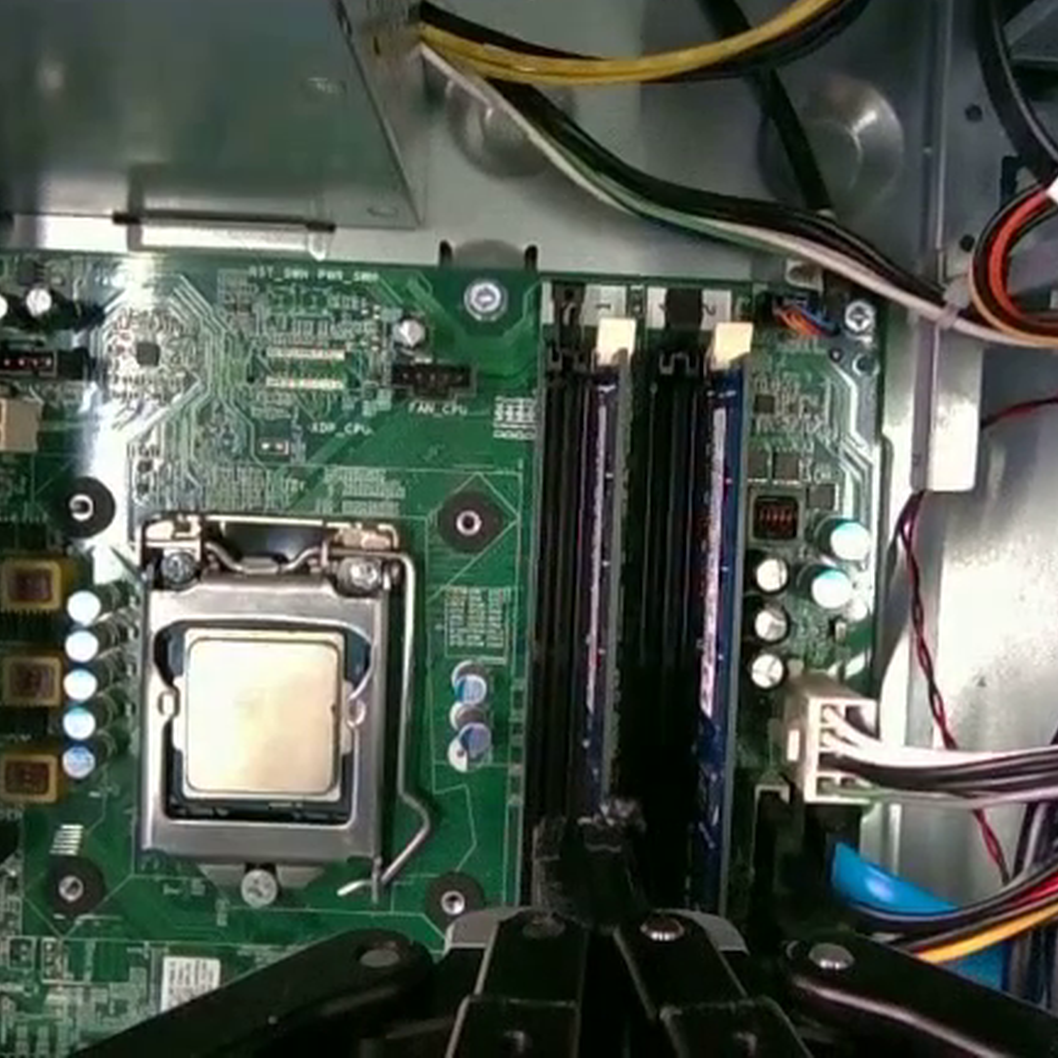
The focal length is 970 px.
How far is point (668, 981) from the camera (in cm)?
9.4
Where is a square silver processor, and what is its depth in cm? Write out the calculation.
Position in the image: (260, 739)
Edge pixels: (261, 631), (261, 797)
Size in the image = 797 - 631 = 166 px
True size ≈ 3.2 cm
Distance from the camera = focal length * true size / size in the image = 970 * 3.2 / 166 = 18.7 cm
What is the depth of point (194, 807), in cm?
18.6
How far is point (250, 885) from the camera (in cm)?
18.7
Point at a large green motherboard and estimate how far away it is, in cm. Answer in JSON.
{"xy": [177, 616], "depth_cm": 18.3}
